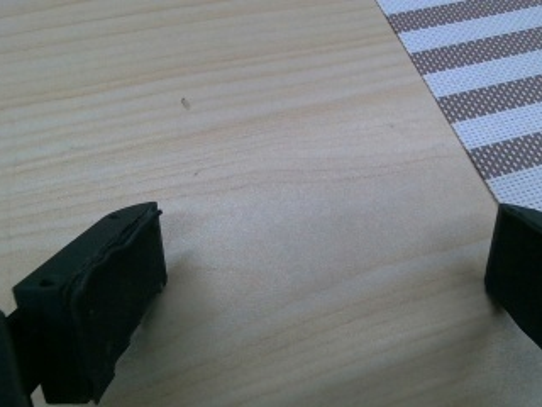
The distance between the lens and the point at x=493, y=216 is 10 cm.
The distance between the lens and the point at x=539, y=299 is 7 cm.
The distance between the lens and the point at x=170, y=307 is 10 cm.
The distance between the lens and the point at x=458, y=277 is 10 cm.
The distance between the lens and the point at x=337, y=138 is 12 cm.
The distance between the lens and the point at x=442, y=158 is 11 cm.
